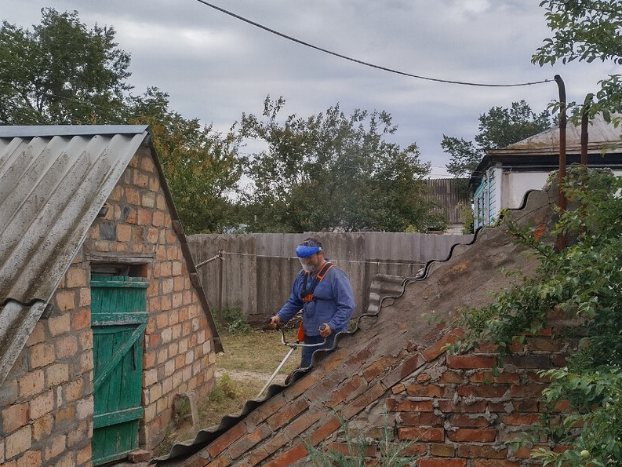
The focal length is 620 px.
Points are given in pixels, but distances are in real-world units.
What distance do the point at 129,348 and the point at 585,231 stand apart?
4.42m

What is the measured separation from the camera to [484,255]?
3.82 m

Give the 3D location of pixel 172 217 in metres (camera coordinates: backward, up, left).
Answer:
(-7.04, 0.17, 1.53)

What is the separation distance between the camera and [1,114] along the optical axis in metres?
25.4

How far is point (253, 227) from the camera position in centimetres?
2005

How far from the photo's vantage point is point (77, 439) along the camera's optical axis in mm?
4989

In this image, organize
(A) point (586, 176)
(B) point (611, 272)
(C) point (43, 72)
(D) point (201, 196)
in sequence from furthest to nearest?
1. (C) point (43, 72)
2. (D) point (201, 196)
3. (A) point (586, 176)
4. (B) point (611, 272)

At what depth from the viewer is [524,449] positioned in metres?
3.58

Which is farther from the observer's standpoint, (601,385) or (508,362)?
(508,362)

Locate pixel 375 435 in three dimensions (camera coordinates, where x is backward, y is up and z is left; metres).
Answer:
(-3.73, -1.24, -0.40)

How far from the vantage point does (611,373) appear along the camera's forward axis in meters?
2.28

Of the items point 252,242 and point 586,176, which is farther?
point 252,242

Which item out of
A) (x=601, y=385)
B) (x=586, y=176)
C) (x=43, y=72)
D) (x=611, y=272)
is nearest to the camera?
(x=601, y=385)

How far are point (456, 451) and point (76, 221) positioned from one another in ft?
10.6

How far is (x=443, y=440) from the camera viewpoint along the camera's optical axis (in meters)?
3.66

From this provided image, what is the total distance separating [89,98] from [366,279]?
57.4 feet

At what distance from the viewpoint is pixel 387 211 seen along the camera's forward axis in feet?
62.2

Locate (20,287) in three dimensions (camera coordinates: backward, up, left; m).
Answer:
(-4.30, -0.37, 1.95)

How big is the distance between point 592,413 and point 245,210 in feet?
60.4

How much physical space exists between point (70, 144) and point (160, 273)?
1616mm

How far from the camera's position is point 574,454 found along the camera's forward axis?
207 centimetres

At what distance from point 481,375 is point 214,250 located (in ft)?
36.6

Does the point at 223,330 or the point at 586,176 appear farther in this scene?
the point at 223,330
